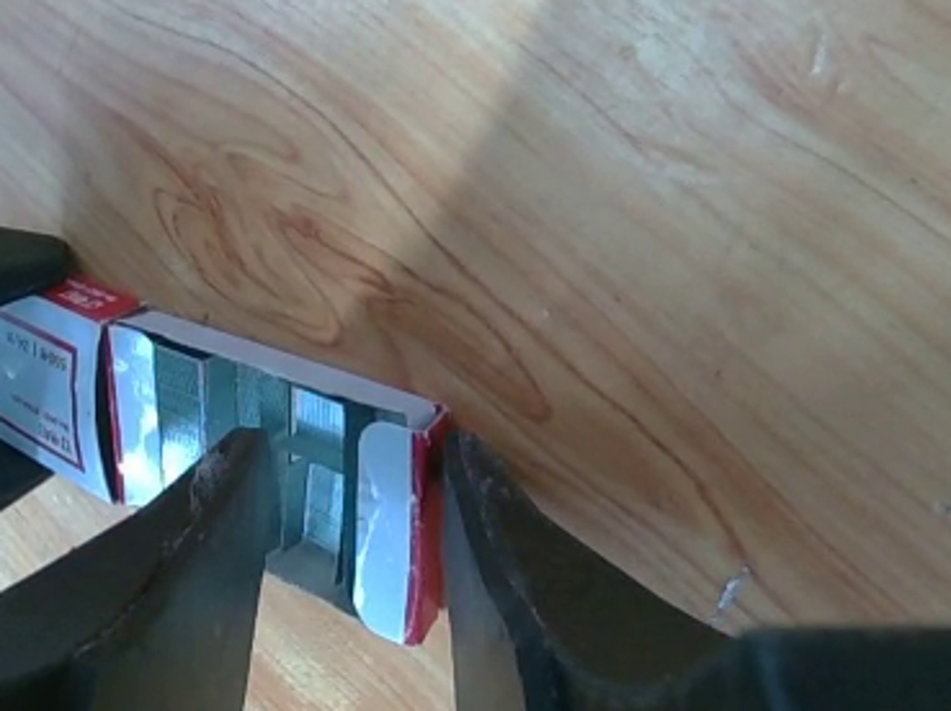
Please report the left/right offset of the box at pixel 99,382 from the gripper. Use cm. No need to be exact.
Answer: 5 centimetres left
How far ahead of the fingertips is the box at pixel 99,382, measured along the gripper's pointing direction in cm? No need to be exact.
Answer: 3 centimetres
